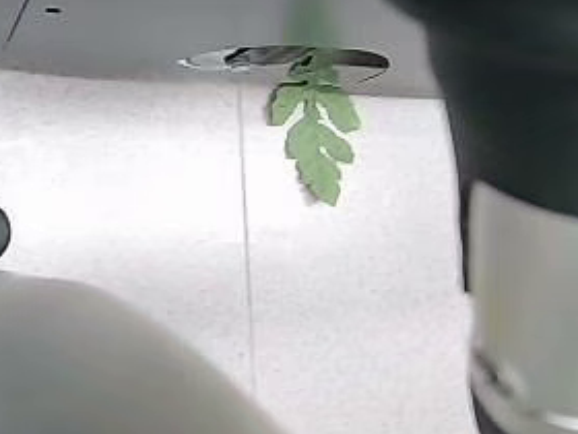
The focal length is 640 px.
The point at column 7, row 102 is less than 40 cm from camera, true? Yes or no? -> No.
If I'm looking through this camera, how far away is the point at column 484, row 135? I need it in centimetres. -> 7.7
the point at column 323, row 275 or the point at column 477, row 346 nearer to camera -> point at column 477, row 346
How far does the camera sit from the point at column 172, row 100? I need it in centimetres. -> 76.1
